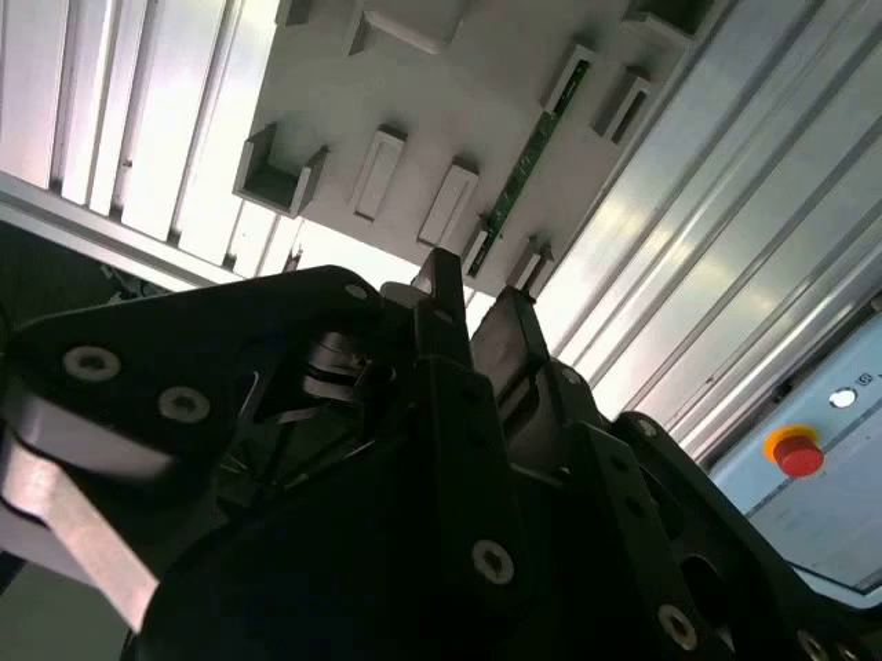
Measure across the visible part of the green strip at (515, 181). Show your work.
True span ~ 12.8 cm
Opposite edges: (470, 266), (581, 61)
Span in pixels = sqrt((581 - 470)**2 + (266 - 61)**2) = 233 px
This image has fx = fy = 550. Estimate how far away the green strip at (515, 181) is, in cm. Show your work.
Depth = focal length * true span / span in pixels = 550 * 12.8 / 233 = 30.2 cm
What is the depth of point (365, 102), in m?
0.312
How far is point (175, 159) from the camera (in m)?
0.343
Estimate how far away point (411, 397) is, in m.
0.096
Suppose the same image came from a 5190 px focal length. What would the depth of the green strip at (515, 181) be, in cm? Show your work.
Depth = focal length * true span / span in pixels = 5190 * 12.8 / 233 = 285.1 cm
